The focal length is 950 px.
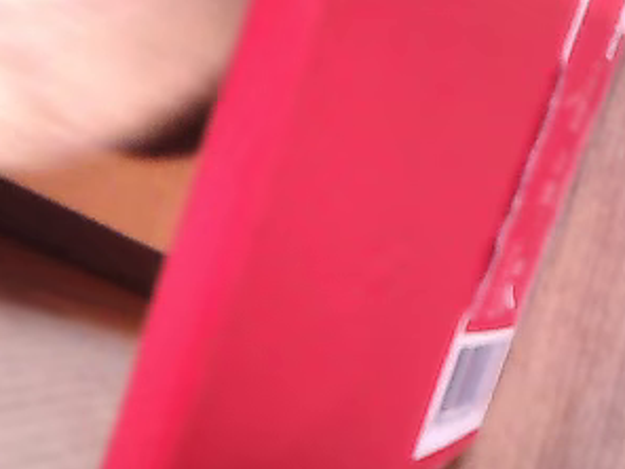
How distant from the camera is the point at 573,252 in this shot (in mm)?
175

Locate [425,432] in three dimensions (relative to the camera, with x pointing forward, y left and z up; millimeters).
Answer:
(136, -16, -29)

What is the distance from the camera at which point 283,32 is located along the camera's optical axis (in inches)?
2.87

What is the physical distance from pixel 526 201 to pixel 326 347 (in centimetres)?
6.1

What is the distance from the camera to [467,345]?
14.1 cm

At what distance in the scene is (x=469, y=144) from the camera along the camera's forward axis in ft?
0.367

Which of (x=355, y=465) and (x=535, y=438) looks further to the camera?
(x=535, y=438)

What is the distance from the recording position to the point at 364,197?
91mm

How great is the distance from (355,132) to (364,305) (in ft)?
0.070

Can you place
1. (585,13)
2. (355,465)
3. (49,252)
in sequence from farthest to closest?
(49,252) → (585,13) → (355,465)

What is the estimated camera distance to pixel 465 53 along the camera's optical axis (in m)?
0.101

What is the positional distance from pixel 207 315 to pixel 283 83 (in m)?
0.018

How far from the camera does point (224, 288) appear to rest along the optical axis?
0.245ft

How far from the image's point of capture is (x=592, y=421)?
0.556 ft

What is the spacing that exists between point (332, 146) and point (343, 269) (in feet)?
0.048

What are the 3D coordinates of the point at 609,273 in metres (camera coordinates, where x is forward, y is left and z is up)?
(0.172, -0.054, -0.007)

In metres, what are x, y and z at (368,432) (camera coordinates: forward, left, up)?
(0.114, -0.007, -0.024)

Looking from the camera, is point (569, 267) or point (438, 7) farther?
point (569, 267)

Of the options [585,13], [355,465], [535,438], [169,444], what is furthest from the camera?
[535,438]

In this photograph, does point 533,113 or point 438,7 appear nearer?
point 438,7

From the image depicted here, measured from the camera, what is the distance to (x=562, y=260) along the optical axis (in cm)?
17.5

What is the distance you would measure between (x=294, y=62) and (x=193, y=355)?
0.93 inches

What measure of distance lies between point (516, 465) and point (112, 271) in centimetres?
9.7
